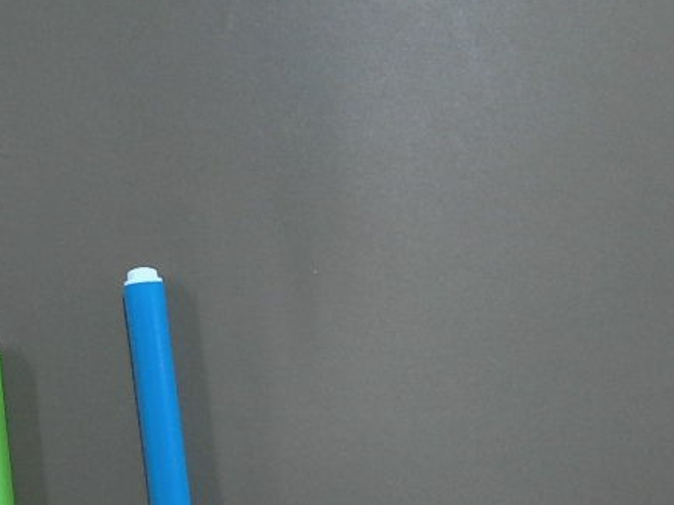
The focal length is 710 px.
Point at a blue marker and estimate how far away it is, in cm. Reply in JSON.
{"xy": [146, 312], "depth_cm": 27.6}
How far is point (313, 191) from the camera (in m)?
0.289
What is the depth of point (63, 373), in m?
0.289
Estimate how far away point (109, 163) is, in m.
0.294
